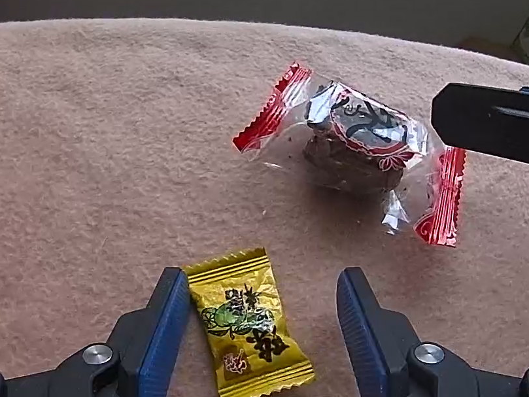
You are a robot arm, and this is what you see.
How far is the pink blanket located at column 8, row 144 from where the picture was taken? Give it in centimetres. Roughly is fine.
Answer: ~14 centimetres.
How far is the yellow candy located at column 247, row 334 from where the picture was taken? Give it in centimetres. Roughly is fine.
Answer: ~11 centimetres.
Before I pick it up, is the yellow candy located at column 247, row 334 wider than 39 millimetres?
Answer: No.
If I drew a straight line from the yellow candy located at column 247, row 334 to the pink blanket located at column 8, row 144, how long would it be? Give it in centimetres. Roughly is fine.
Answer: ~12 centimetres.
